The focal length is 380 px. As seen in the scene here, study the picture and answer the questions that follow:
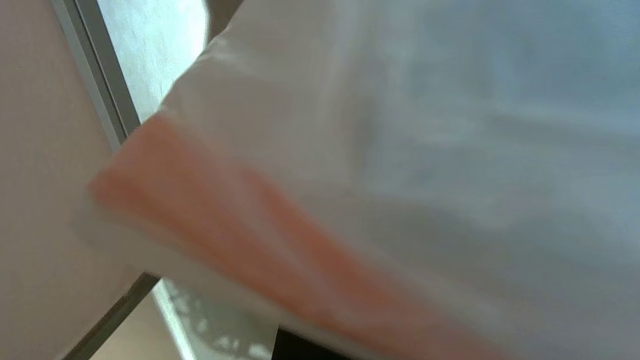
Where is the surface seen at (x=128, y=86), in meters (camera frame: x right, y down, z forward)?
(-0.204, -0.099, 0.404)

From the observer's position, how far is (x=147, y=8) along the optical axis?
0.36 meters

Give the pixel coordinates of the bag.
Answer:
(401, 157)

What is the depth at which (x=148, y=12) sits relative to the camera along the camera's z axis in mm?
359

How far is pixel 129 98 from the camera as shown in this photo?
0.41 metres

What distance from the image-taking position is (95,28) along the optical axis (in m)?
0.37

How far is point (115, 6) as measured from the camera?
366 mm

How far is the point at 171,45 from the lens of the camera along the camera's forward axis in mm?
370

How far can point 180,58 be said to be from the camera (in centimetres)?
37.4

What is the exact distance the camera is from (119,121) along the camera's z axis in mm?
402
